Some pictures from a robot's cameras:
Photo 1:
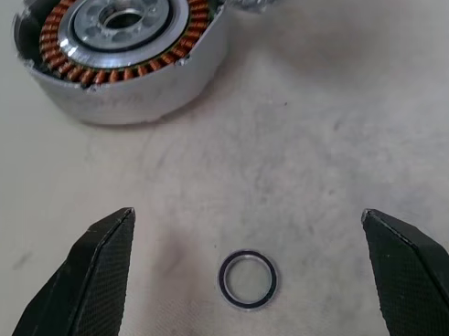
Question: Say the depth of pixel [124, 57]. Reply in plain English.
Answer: The estimated depth of pixel [124, 57] from the camera is 14.3 cm.

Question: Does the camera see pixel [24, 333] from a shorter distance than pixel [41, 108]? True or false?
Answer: True

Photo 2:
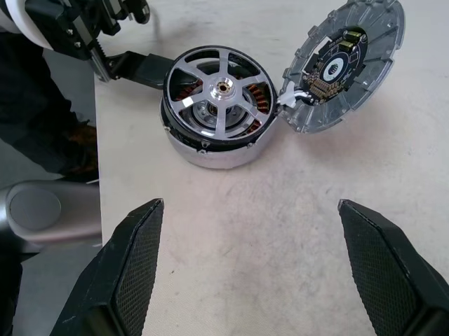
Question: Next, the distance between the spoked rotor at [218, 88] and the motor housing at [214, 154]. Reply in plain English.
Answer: The 3D distance between the spoked rotor at [218, 88] and the motor housing at [214, 154] comes to 4.9 cm.

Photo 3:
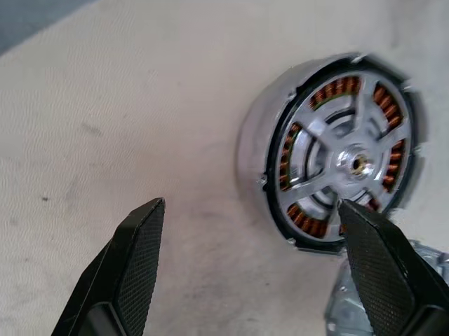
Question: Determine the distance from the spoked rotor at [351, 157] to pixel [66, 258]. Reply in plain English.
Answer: The estimated distance from pixel [66, 258] to the spoked rotor at [351, 157] is 12.2 cm.

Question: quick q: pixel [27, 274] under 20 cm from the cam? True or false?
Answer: True

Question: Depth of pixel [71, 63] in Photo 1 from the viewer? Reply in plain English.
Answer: Pixel [71, 63] in Photo 1 sits 14.5 cm from the camera.

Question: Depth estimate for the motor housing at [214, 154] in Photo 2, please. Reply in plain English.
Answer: The scene depth at the motor housing at [214, 154] in Photo 2 is 19.8 cm.

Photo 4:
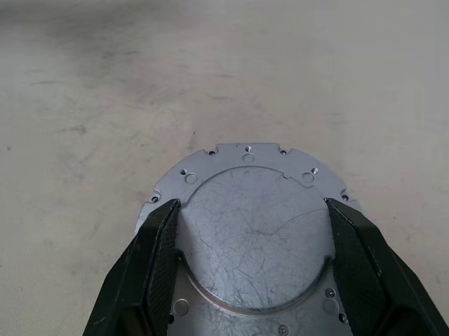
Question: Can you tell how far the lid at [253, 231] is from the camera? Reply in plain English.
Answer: From the viewpoint of this photo, the lid at [253, 231] is 9.6 cm away.

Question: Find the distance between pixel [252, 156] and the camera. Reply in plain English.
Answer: The picture puts pixel [252, 156] at a depth of 11.5 cm.

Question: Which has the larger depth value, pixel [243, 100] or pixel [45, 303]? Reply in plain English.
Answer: Between pixel [243, 100] and pixel [45, 303], the object deeper in the scene is pixel [243, 100].

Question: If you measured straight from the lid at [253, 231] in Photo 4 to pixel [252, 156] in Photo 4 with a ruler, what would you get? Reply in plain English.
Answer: The segment joining the lid at [253, 231] in Photo 4 and pixel [252, 156] in Photo 4 has a length of 3.3 cm.

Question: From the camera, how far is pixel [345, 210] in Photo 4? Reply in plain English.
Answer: The camera sees pixel [345, 210] in Photo 4 at a depth of 9.3 cm.

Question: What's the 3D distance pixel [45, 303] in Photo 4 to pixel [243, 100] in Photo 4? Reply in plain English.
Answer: Pixel [45, 303] in Photo 4 and pixel [243, 100] in Photo 4 are 14.7 cm apart.

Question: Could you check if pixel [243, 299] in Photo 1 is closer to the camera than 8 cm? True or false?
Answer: False

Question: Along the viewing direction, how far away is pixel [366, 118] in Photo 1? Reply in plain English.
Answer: Pixel [366, 118] in Photo 1 has a depth from the camera of 14.5 cm.

